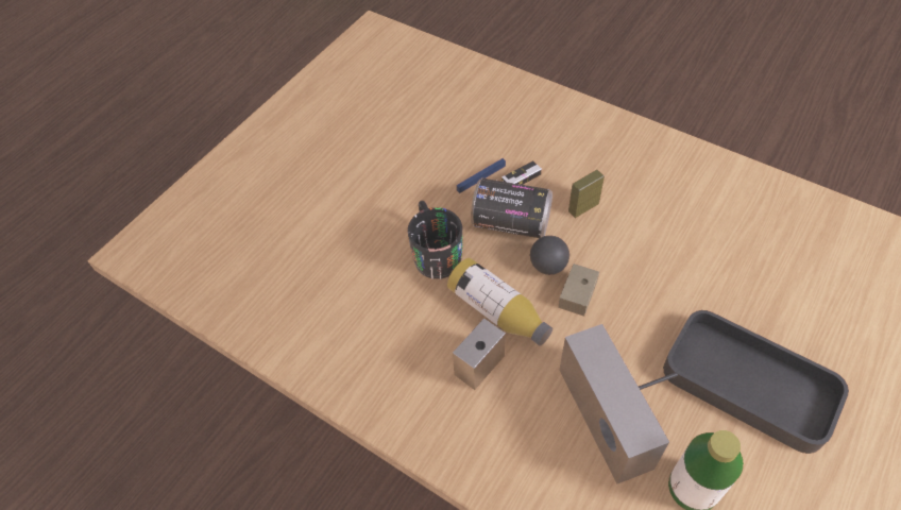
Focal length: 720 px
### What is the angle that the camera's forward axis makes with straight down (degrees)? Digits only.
35

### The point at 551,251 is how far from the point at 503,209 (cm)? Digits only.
9.6

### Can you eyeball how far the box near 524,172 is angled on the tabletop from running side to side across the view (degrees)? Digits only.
33

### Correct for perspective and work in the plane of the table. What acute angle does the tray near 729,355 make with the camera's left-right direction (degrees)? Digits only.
34

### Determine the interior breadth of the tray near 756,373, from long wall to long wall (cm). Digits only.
9.8

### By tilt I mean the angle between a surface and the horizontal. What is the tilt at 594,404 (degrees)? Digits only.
89

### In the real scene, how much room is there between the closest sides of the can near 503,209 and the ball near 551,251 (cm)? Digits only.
0.6

